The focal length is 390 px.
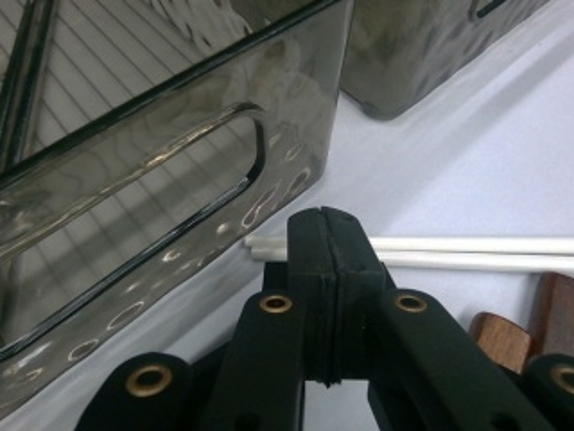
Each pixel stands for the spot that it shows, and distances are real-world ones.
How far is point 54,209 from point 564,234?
0.161 meters

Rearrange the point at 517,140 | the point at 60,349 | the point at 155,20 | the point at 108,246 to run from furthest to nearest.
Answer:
the point at 155,20, the point at 517,140, the point at 108,246, the point at 60,349

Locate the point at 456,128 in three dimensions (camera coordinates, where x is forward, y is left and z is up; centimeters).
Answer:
(16.4, -7.1, 3.7)

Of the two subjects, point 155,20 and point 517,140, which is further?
point 155,20

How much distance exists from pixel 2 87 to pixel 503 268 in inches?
8.42

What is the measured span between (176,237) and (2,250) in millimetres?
44

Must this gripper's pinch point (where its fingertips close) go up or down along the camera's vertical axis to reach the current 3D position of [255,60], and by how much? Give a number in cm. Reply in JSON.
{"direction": "up", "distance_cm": 3.9}

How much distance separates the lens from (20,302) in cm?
12.8

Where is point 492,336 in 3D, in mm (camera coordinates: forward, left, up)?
(115, -61, -36)

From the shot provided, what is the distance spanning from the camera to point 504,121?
16.6 cm

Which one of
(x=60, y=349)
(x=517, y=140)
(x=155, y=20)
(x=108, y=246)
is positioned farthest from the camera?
(x=155, y=20)

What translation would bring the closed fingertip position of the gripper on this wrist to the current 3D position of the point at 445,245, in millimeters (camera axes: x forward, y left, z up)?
(26, -48, -3)

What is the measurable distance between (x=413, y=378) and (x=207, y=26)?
6.15 inches

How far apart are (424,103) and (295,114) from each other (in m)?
0.090

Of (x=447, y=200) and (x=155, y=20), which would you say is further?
(x=155, y=20)

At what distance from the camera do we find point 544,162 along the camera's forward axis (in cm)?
15.7

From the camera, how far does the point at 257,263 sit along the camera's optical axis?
0.452 feet

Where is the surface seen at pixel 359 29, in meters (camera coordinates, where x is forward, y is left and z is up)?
(0.138, -0.026, 0.066)

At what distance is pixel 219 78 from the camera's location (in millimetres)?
75

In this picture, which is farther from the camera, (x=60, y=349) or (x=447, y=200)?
(x=447, y=200)

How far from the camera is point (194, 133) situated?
0.081 m

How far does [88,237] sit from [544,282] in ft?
0.519

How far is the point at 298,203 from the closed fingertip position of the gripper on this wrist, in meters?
0.037

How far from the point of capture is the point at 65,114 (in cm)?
16.4

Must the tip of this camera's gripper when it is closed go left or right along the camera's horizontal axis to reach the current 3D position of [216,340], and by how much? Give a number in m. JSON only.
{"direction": "left", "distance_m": 0.031}

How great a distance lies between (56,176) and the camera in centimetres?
6.4

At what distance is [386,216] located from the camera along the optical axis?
0.145 metres
